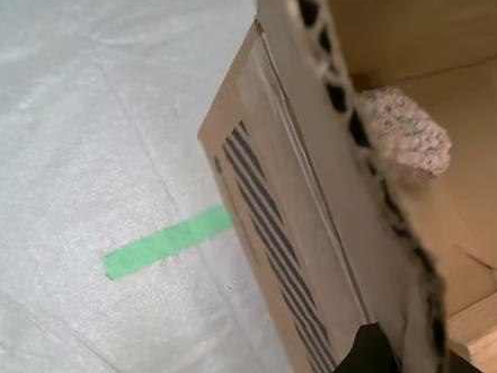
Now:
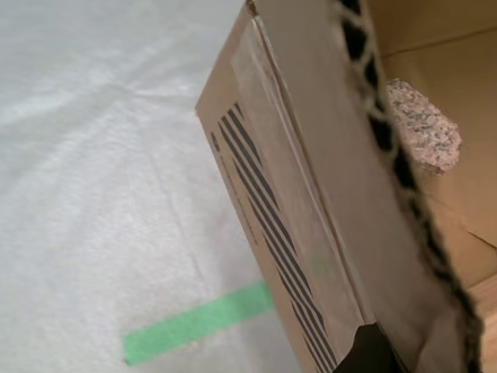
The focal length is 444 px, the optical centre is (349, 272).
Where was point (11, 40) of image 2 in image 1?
out of view
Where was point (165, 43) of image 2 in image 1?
out of view
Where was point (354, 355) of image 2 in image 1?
on the gripper
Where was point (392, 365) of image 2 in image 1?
on the gripper
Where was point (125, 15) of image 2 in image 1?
out of view
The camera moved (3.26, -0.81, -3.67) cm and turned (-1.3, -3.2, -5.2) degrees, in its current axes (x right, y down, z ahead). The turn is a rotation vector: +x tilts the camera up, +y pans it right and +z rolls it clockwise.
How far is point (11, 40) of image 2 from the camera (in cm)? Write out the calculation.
Same point in image 1: out of view, so can't triangulate
Depth ~ 23.8 cm
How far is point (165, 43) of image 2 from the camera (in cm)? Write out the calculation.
Same point in image 1: out of view, so can't triangulate
Depth ~ 26.5 cm
